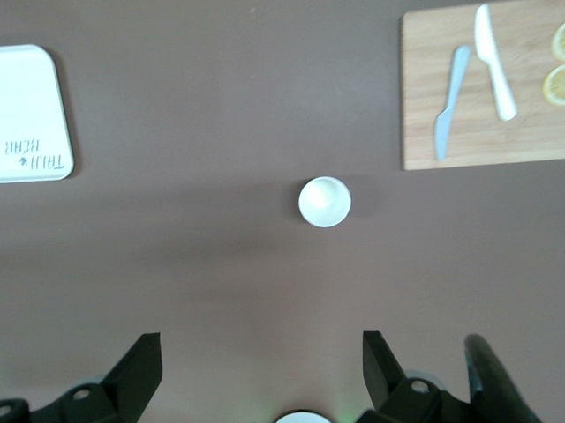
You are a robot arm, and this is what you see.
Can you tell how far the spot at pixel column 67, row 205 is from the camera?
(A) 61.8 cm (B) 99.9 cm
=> A
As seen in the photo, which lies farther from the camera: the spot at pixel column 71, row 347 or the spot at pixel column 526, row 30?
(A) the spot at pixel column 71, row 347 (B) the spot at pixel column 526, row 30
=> A
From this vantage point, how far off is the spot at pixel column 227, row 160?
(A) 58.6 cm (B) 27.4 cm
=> A
